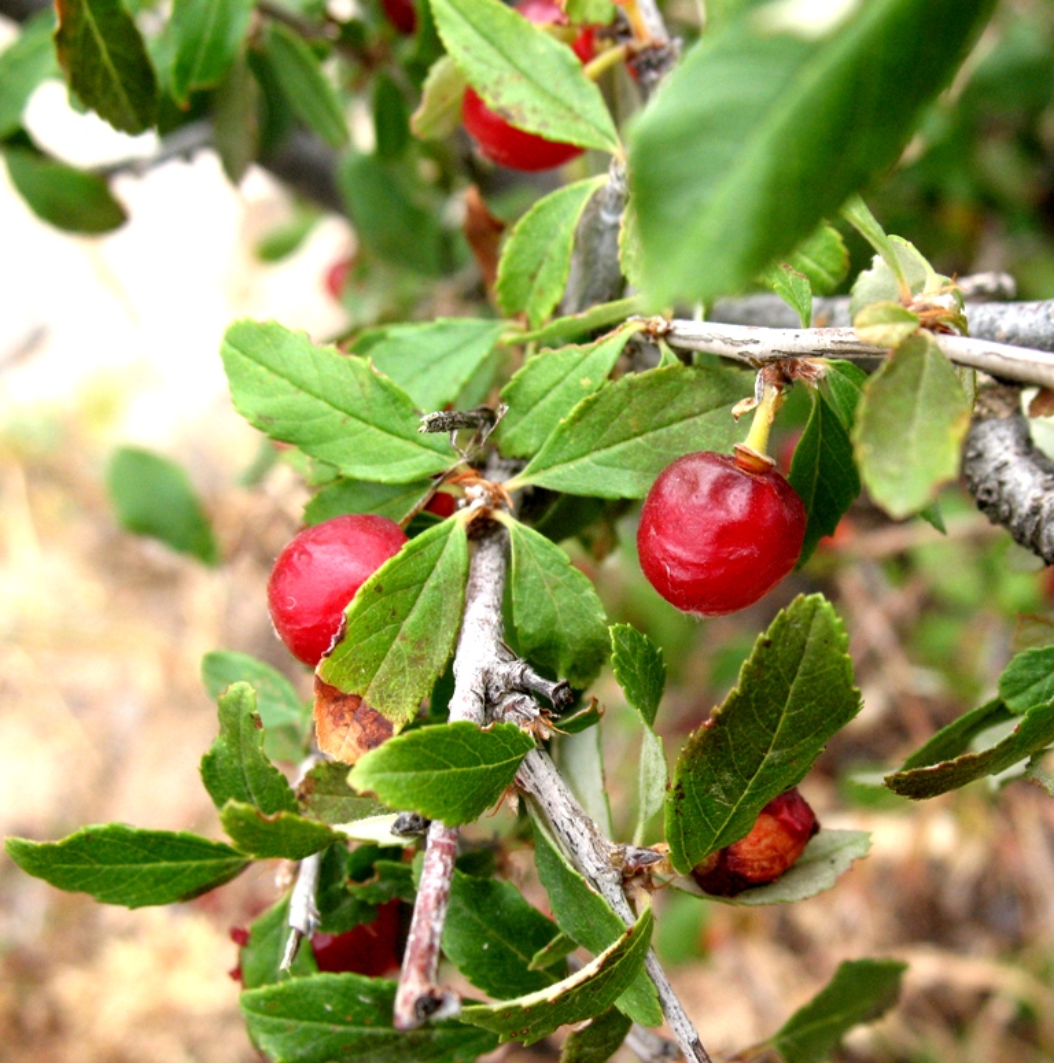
need width of the ripe red cherry @ column 719, row 532
Tell me briefly.

Probably around 1.2 cm.

Next: overall length of the green leaf @ column 762, row 731. Tell me briefly.

I'd say 2.2 cm.

camera to the ripe red cherry @ column 719, row 532 distance pls
Tell me briefly.

Maybe 11.0 cm.

What's the depth of the green leaf @ column 762, row 731 in this frame? Tell me briefly.

10.9 cm from the camera.

